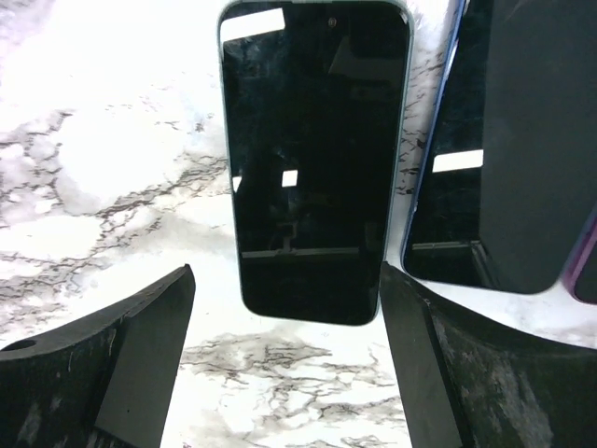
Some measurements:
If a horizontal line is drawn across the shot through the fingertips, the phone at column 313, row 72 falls above it.
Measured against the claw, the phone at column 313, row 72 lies right.
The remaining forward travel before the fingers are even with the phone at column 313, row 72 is 50 mm.
